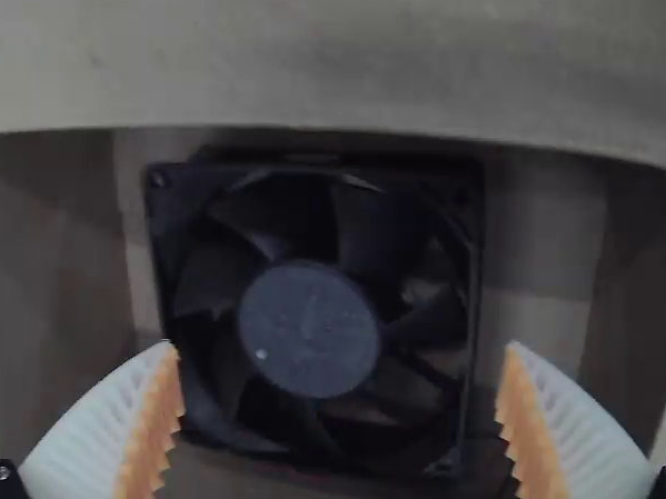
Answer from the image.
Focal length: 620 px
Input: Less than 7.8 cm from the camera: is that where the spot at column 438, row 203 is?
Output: No
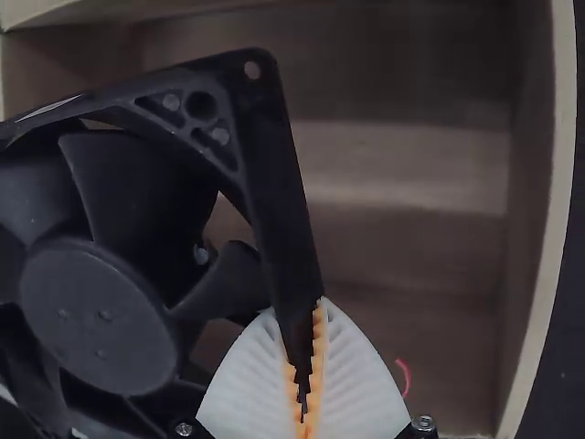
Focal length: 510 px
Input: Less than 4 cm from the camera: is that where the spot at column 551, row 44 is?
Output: No
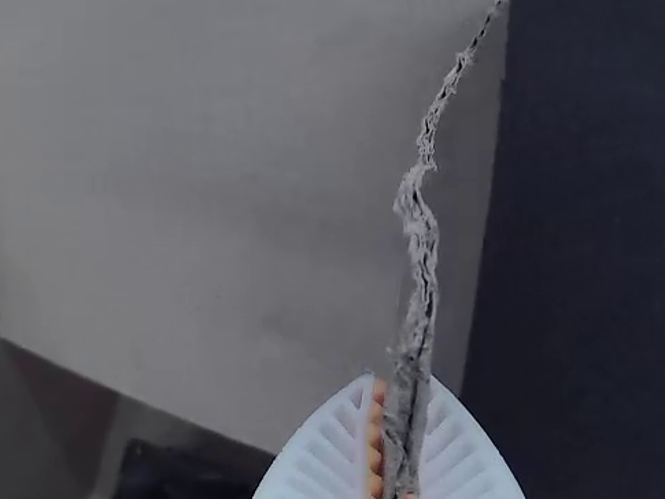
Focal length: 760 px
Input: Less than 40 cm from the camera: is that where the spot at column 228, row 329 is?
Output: Yes
